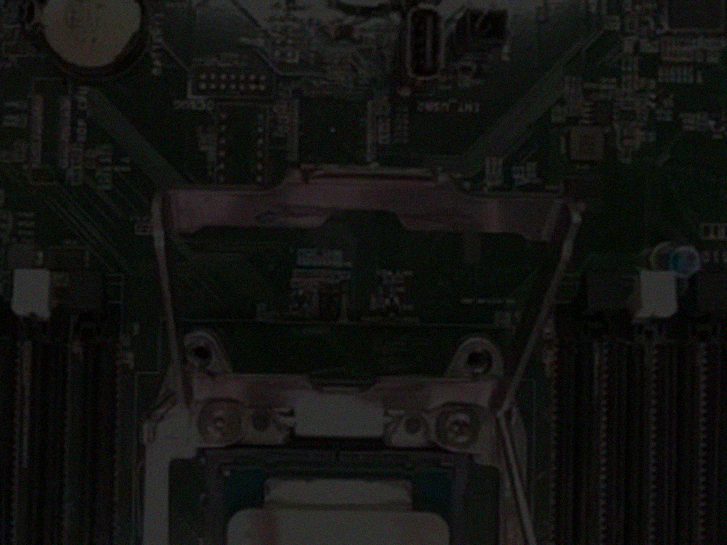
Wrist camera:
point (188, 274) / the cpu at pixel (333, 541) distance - 59 millimetres
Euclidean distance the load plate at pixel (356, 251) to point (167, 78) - 52 millimetres
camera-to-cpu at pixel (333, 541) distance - 174 millimetres
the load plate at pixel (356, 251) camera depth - 183 millimetres
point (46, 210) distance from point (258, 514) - 73 millimetres
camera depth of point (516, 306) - 186 millimetres
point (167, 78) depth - 180 millimetres
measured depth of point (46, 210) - 177 millimetres
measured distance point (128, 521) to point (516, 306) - 88 millimetres
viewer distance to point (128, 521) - 177 millimetres
